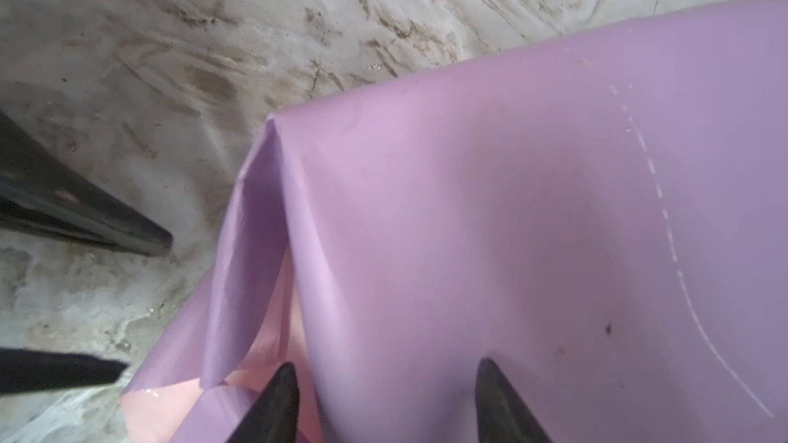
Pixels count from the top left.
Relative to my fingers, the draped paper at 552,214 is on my right.
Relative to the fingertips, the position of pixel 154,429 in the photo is lower.
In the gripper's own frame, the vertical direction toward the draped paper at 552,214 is up.
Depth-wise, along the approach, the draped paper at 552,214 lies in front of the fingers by 0.024 m.
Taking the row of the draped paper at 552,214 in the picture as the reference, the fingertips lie below it.
